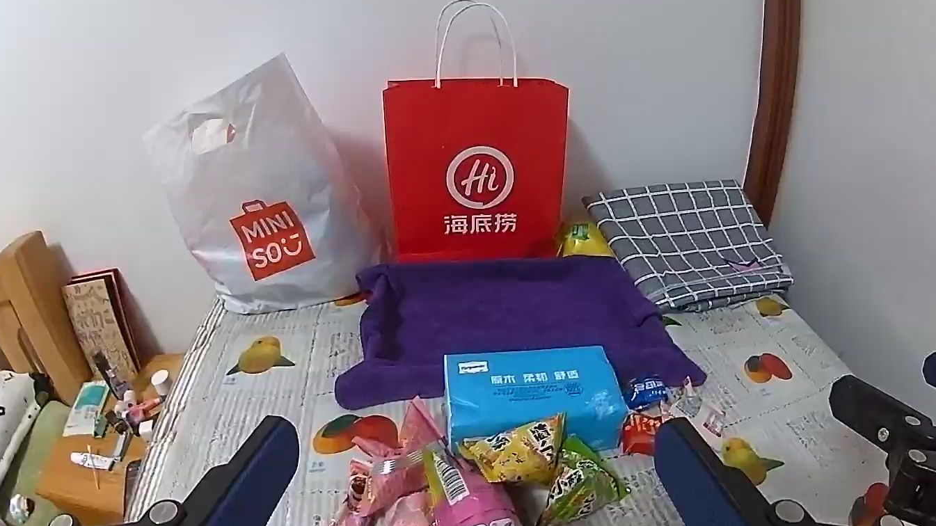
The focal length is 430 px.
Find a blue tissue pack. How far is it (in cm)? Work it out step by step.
Pixel: (493, 391)
Edge pixels: (446, 397), (622, 397)
Apparent size = 622 − 446 = 176 px
Real size ≈ 15.2 cm
Depth = focal length × real size / apparent size = 430 × 15.2 / 176 = 37.1 cm
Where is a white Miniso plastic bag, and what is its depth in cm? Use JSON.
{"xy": [266, 205], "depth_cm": 45.0}
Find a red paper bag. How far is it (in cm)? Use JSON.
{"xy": [474, 149], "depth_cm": 49.7}
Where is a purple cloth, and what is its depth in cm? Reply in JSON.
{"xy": [428, 312], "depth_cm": 54.1}
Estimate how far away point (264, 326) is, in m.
0.511
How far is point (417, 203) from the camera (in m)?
0.530
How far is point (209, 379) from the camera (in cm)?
42.7
